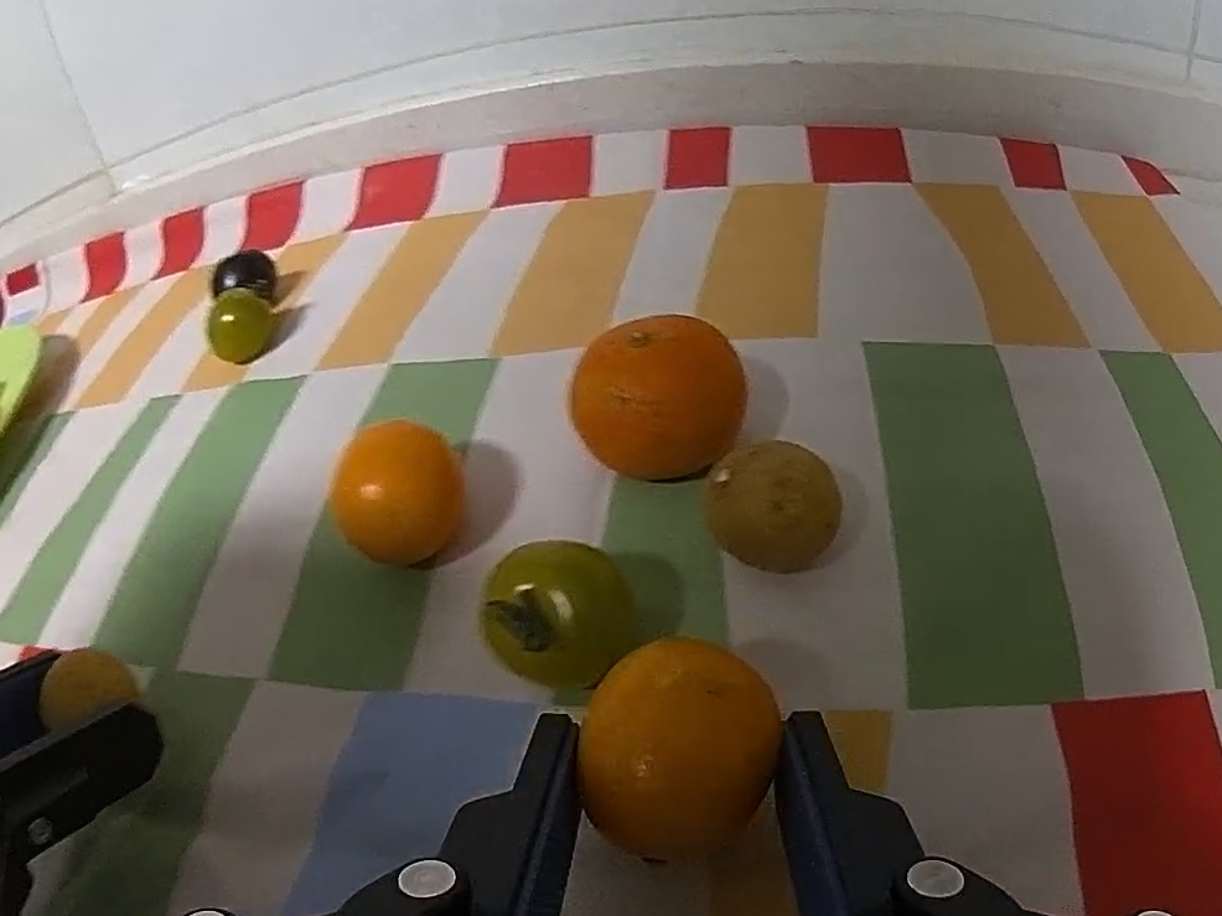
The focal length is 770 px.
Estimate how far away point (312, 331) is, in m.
0.255
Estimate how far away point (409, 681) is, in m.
0.155
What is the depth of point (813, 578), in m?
0.162
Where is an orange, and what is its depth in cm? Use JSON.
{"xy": [678, 745], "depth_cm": 10.3}
